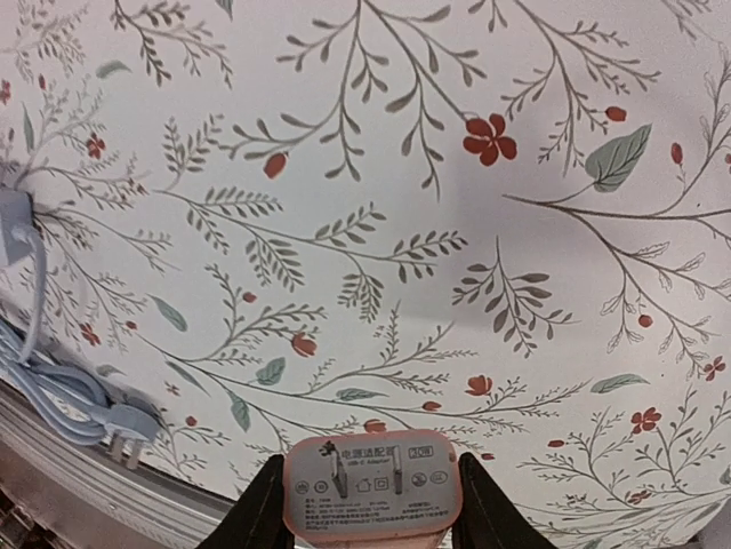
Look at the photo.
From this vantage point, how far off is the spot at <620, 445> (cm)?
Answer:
Estimated at 16 centimeters.
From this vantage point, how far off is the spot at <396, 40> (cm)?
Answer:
Estimated at 12 centimeters.
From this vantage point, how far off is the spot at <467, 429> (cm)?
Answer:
Estimated at 18 centimeters.
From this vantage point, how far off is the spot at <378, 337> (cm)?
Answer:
Estimated at 16 centimeters.
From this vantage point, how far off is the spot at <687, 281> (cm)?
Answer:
Estimated at 13 centimeters.
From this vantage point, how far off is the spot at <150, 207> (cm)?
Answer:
Estimated at 16 centimeters.
